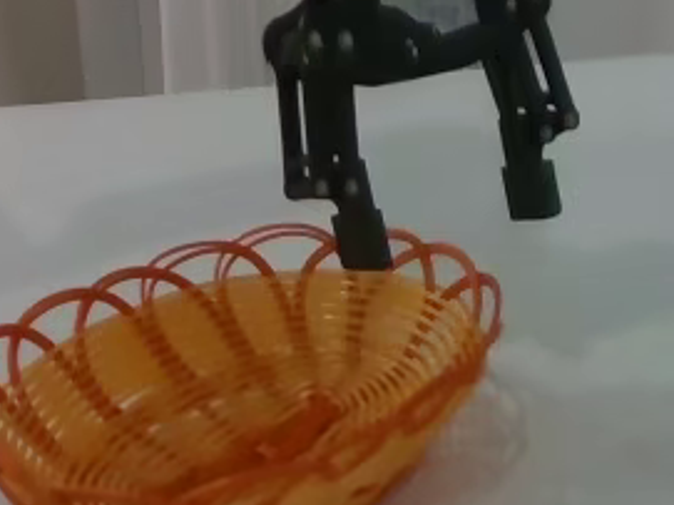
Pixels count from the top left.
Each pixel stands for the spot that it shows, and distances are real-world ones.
The spot at (x=227, y=297) and the spot at (x=637, y=444) sit about 14 centimetres from each other.
Measured from the camera, the spot at (x=227, y=297) is 49 centimetres away.
Looking at the spot at (x=637, y=416) and the spot at (x=33, y=493), the one further back is the spot at (x=637, y=416).
In this image, the depth of the spot at (x=63, y=394) is roughly 46 centimetres.
